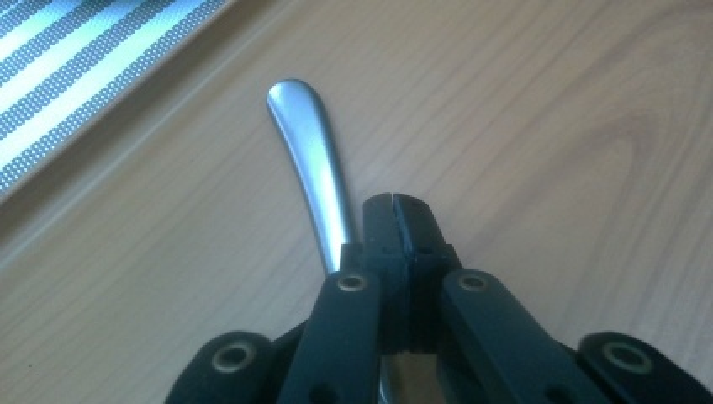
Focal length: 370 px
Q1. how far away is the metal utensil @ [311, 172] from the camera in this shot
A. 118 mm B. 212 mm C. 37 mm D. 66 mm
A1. A

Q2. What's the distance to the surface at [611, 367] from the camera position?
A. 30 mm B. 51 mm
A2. B

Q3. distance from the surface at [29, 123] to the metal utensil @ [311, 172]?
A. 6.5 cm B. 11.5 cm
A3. B

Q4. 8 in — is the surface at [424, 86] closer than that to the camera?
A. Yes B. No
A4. A

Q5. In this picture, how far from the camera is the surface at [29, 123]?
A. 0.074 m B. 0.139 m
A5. B

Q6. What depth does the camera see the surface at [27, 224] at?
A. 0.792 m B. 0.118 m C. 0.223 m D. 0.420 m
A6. B

